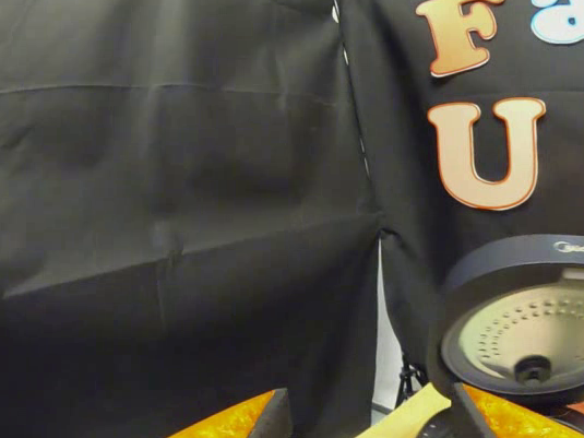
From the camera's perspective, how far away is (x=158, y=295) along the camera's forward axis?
2.124ft

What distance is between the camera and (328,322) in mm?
1039

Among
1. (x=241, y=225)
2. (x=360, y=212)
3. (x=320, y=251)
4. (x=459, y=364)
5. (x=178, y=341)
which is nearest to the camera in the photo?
(x=459, y=364)

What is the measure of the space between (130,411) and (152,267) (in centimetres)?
37.3

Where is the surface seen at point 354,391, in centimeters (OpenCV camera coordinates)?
(22.1, 76.9, 119.9)

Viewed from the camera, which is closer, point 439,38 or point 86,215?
point 86,215

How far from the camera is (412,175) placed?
104.7cm

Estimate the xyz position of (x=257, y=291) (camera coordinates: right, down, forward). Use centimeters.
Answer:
(-8.7, 19.4, 81.9)

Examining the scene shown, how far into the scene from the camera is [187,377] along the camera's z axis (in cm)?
70.1

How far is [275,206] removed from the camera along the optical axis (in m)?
0.873

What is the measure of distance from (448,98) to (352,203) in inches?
18.38

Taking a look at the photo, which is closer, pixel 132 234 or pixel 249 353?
pixel 132 234

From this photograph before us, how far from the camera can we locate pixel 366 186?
1123 millimetres

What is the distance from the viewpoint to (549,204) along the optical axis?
645 millimetres

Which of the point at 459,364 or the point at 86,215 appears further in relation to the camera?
the point at 86,215

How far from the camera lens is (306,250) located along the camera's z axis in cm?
92.0

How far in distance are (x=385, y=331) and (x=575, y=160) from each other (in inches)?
37.15

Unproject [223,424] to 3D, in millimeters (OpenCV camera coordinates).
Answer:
(-30, 85, 107)

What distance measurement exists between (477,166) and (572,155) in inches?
10.84

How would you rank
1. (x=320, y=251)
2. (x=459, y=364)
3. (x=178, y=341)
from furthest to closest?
(x=320, y=251) > (x=178, y=341) > (x=459, y=364)

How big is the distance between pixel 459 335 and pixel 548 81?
728 mm

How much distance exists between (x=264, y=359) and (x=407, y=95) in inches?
39.30

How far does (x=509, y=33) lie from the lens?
651 mm
